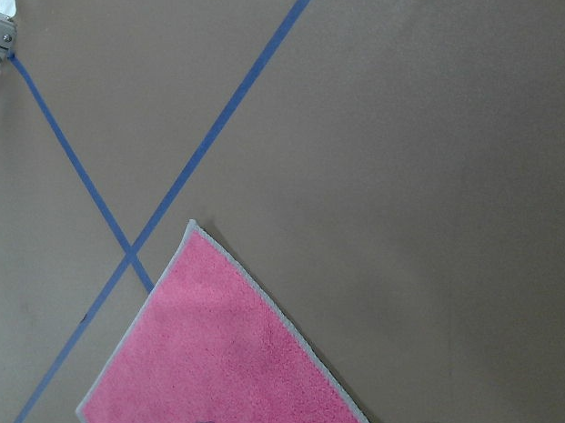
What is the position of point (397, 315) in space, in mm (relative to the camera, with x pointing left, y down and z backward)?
(-67, 61, -247)

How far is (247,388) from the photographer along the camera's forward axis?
29.8 cm

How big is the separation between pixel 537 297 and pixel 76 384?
0.414m

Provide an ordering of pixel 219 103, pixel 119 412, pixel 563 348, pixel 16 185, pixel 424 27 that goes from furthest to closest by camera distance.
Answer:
pixel 16 185
pixel 119 412
pixel 219 103
pixel 424 27
pixel 563 348

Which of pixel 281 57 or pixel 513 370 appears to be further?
pixel 281 57

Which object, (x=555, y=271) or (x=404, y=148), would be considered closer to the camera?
(x=555, y=271)

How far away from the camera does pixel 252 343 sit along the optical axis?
0.975 ft

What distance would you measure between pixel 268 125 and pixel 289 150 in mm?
28

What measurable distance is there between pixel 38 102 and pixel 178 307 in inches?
13.29

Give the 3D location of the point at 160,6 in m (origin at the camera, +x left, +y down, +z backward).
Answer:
(0.113, -0.190, -0.387)

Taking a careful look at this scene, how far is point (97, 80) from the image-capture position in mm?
435

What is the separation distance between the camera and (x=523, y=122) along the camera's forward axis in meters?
0.218

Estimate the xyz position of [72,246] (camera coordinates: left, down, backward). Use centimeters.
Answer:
(22.0, 3.7, -43.9)

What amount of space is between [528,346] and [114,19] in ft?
1.479

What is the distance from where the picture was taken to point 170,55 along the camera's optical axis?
1.228ft

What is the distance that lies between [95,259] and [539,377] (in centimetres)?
37.6

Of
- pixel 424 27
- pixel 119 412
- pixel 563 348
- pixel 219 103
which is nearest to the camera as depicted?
pixel 563 348

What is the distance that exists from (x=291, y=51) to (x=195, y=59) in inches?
3.88

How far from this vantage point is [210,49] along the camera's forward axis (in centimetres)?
34.7

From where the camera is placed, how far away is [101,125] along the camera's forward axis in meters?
0.425

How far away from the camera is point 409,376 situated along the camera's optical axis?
0.240 meters

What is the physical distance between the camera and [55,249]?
457 mm

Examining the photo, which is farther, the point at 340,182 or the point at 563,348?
the point at 340,182
